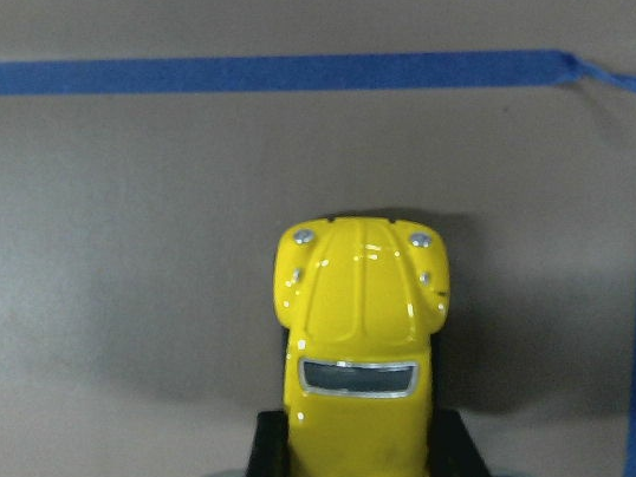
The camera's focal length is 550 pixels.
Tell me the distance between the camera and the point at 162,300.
approx. 17.7cm
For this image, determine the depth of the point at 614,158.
approx. 16.2cm
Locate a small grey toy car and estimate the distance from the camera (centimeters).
small grey toy car not found
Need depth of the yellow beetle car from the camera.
approx. 13.9cm
